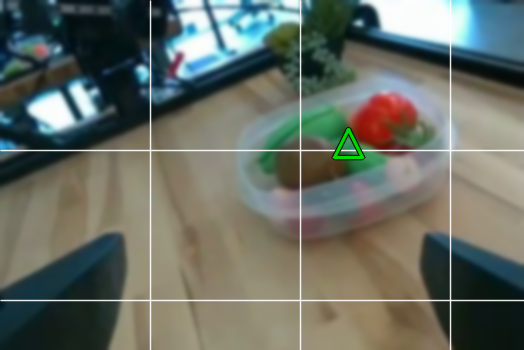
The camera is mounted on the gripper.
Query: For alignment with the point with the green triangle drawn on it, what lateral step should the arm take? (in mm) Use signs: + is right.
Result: 75
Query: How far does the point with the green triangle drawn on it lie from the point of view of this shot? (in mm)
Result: 378
